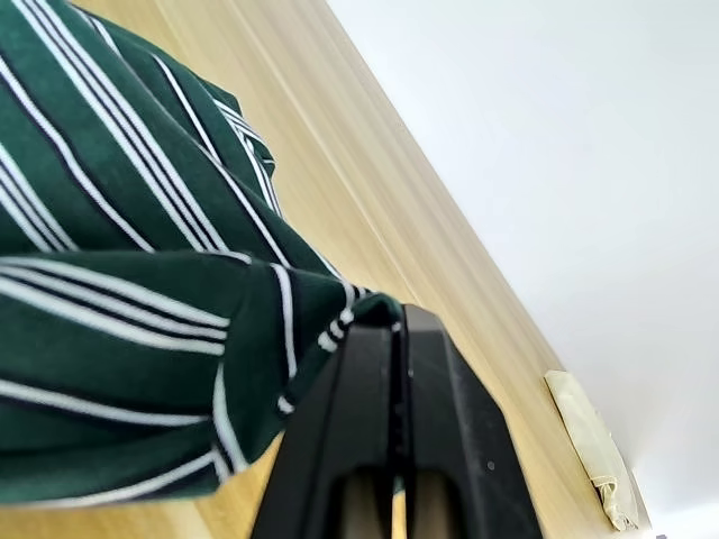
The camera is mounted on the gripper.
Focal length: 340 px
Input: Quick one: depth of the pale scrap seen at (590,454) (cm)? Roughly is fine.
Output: It's roughly 55 cm from the lens.
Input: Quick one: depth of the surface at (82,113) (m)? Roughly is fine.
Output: It's 0.12 m away.
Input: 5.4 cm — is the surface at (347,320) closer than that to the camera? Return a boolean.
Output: False
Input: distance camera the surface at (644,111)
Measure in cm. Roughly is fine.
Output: Maybe 51 cm.
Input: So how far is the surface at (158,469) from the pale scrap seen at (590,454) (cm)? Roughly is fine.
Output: roughly 66 cm
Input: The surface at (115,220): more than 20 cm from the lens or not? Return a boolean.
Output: False
